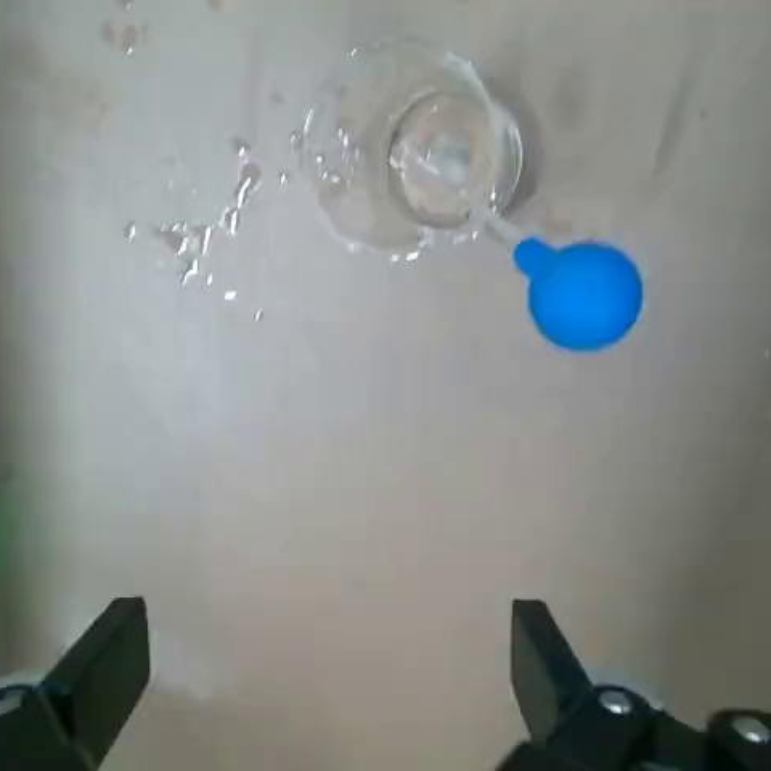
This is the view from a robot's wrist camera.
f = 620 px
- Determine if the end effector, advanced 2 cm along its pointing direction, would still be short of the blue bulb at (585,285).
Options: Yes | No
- Yes
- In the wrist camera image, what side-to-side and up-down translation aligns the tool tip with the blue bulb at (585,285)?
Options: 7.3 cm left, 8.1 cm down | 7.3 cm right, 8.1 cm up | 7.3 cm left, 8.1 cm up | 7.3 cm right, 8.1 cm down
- 7.3 cm right, 8.1 cm up
